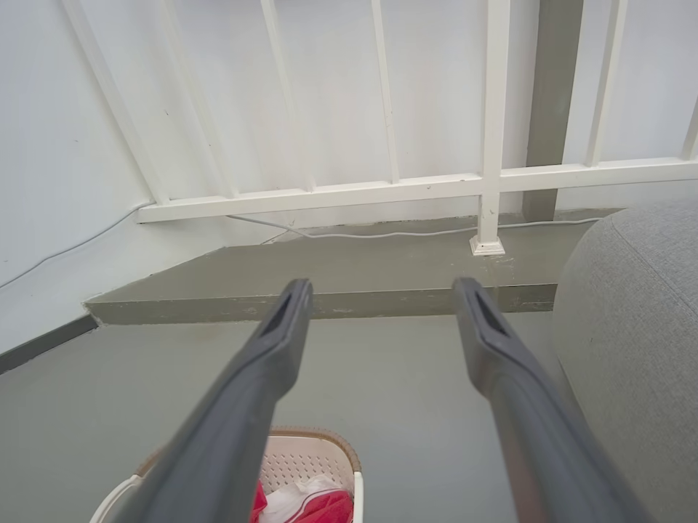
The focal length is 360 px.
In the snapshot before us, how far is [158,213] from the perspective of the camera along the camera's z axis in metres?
0.884

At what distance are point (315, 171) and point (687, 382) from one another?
905mm

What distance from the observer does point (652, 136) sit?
0.699 meters

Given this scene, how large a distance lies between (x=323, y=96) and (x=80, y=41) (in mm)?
510

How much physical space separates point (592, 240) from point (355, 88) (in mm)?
678

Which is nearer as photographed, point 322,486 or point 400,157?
point 322,486

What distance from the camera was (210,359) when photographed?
0.765 metres

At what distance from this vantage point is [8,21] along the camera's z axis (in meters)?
0.654

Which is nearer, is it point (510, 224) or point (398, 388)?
point (398, 388)

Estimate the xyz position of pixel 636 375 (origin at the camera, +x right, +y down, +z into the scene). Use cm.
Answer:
(25.7, 10.3, 30.1)

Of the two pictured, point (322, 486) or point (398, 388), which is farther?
point (398, 388)

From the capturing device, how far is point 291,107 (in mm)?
706

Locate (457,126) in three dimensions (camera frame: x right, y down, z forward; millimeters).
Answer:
(275, -341, 889)

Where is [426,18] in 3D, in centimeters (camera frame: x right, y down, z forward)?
(17.2, -54.2, 77.6)

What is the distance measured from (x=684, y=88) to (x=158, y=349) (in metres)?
1.224

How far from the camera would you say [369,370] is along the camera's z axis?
662mm

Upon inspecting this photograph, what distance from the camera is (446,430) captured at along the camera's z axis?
1.755 ft

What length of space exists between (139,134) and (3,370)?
0.652 m

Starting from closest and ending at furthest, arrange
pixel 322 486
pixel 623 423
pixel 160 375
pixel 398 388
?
pixel 623 423, pixel 322 486, pixel 398 388, pixel 160 375

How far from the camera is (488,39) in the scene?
586 mm

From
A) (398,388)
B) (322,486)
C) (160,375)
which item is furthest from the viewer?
(160,375)

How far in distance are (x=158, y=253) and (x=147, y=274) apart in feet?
0.221

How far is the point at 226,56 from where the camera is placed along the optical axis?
34.73 inches
